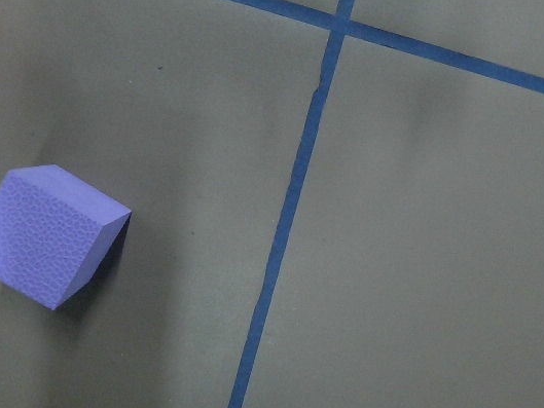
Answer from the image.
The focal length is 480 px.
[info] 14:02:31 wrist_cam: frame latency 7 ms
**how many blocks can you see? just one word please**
one

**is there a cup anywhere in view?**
no, there's no cup in view.

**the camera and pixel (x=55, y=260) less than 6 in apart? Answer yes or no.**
no

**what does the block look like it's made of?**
it looks like it's made of foam or textured plastic.

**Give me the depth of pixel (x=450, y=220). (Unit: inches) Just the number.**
13.2

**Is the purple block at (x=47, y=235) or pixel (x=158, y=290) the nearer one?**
purple block at (x=47, y=235)

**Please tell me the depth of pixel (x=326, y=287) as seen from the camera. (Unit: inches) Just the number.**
13.5

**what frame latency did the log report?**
7 ms

